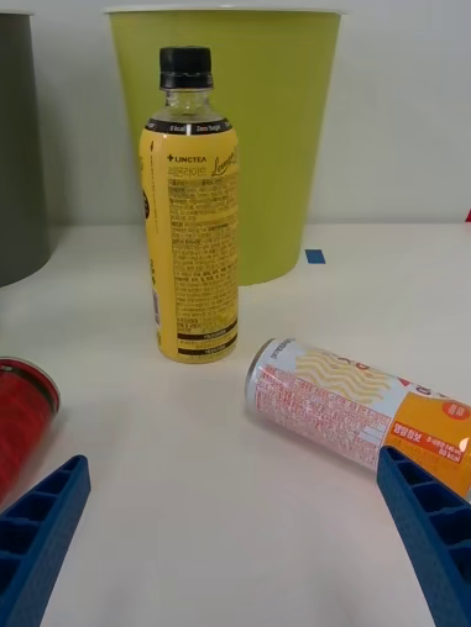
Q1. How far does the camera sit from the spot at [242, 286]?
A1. From the viewpoint of this photo, the spot at [242, 286] is 47.3 cm away.

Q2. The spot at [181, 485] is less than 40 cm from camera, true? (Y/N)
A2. Y

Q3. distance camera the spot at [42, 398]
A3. The spot at [42, 398] lies at roughly 27.0 cm from the camera.

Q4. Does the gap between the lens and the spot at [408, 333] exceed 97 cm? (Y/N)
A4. N

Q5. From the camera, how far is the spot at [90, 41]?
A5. The distance from the camera to the spot at [90, 41] is 50.9 cm.

